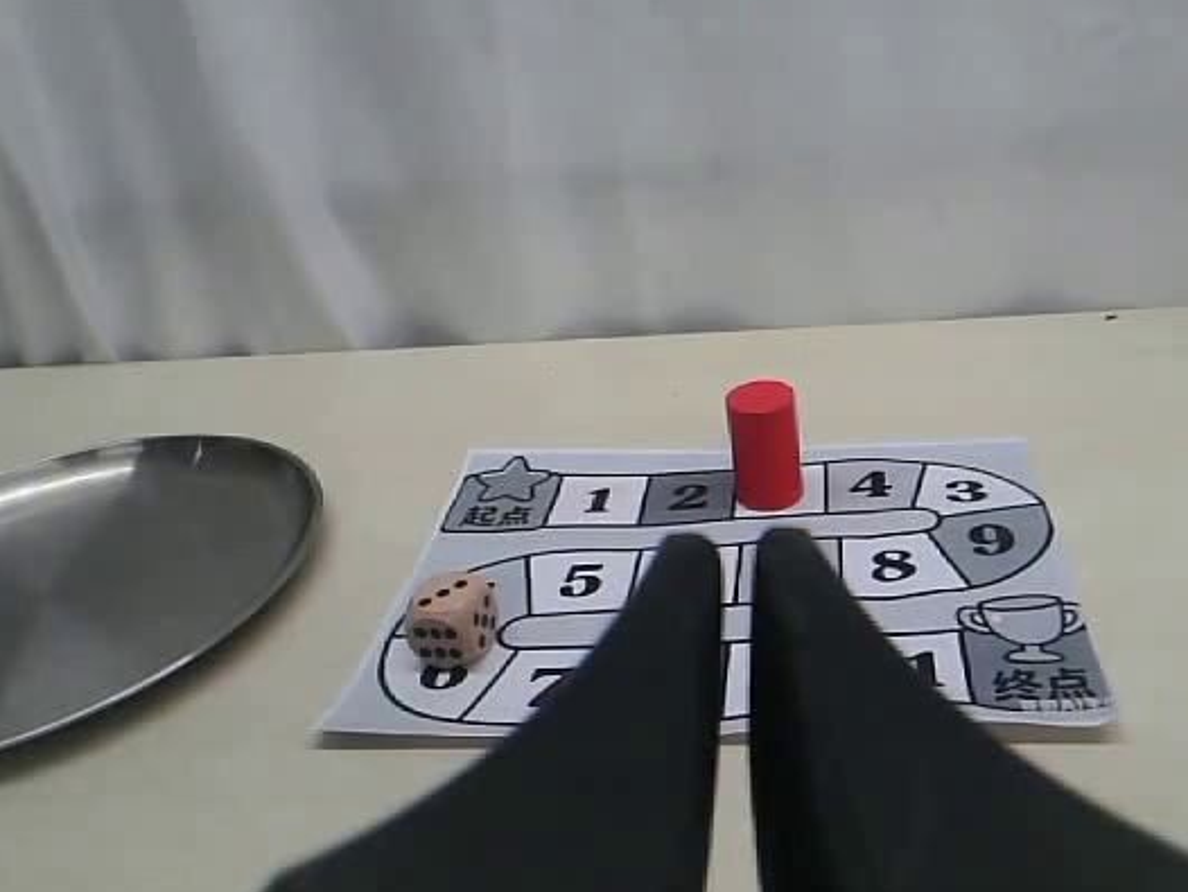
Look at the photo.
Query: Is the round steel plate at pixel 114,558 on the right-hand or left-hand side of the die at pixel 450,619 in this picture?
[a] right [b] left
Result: [b] left
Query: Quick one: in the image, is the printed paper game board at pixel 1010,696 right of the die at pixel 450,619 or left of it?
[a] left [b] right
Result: [b] right
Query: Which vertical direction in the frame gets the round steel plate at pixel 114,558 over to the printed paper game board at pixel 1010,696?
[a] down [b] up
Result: [a] down
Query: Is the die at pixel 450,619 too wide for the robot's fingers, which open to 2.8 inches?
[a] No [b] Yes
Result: [a] No
